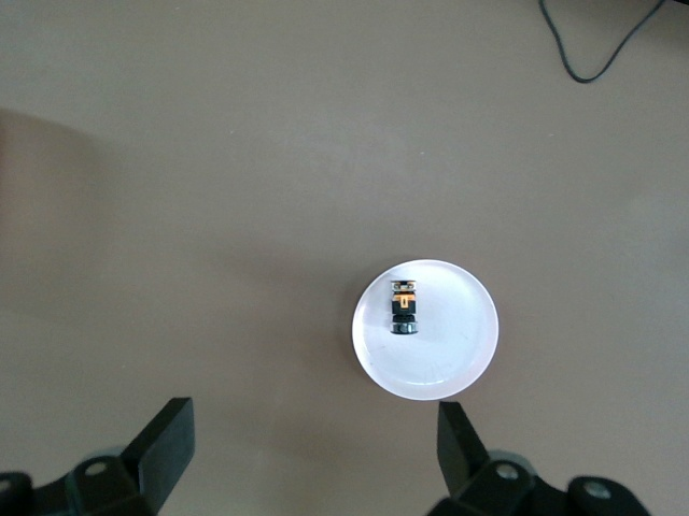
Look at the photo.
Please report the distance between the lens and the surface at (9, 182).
roughly 21.3 inches
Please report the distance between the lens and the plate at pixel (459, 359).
roughly 21.6 inches
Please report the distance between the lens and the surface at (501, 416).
roughly 22.1 inches
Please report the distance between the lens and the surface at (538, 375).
roughly 21.7 inches
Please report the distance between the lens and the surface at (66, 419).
roughly 22.9 inches
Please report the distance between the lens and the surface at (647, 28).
roughly 19.5 inches
